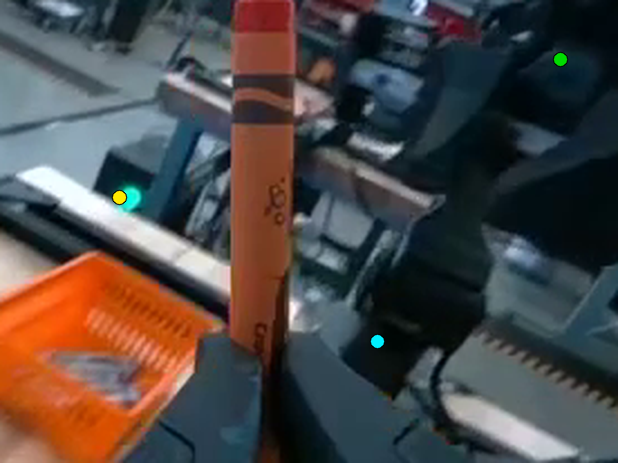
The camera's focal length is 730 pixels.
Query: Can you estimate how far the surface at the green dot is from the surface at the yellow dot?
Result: roughly 190.6 centimeters
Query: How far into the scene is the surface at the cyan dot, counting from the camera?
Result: roughly 57.3 centimeters
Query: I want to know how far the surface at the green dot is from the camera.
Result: roughly 30.2 centimeters
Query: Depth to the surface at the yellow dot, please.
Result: roughly 209.1 centimeters
